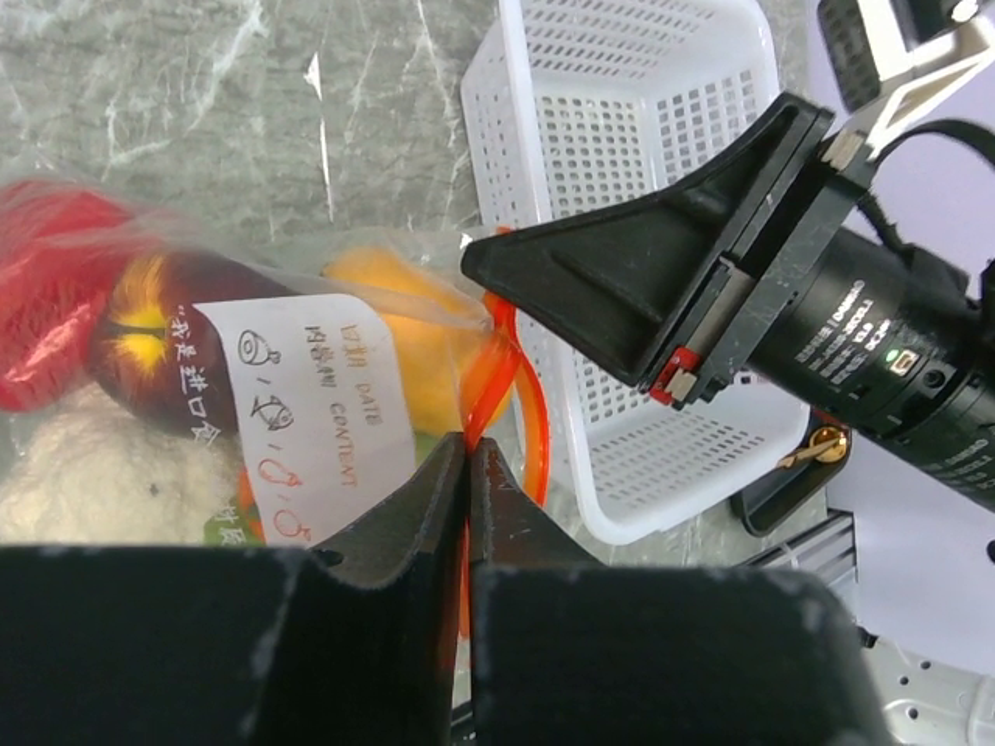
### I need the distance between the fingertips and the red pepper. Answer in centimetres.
21.2 centimeters

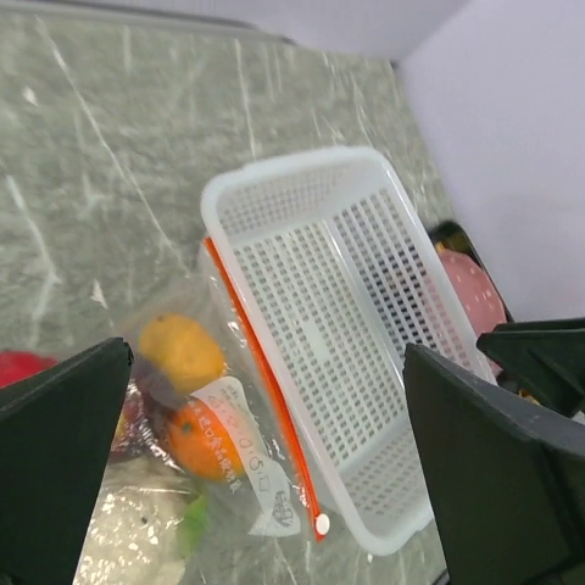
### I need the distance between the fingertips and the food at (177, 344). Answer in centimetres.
23.4 centimeters

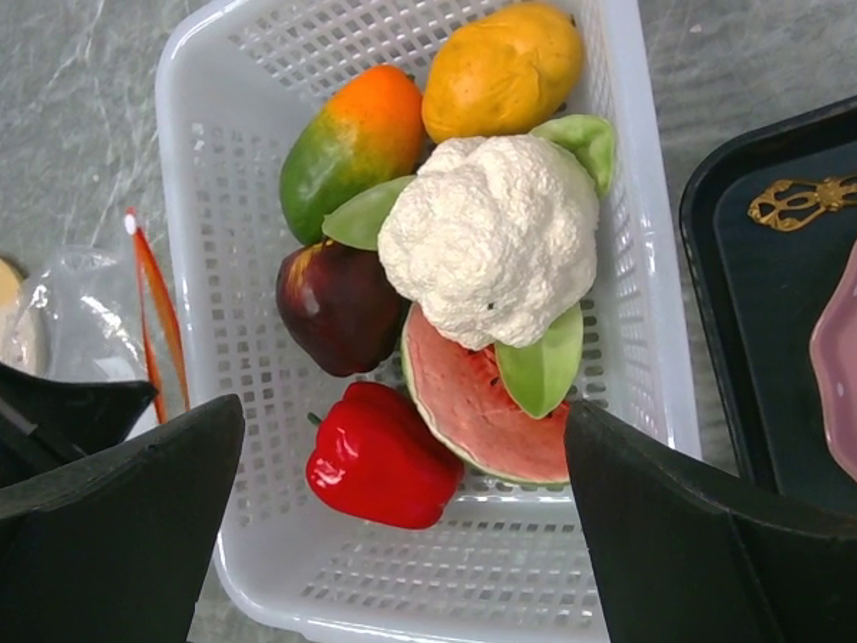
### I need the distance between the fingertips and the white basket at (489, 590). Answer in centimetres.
18.0 centimeters

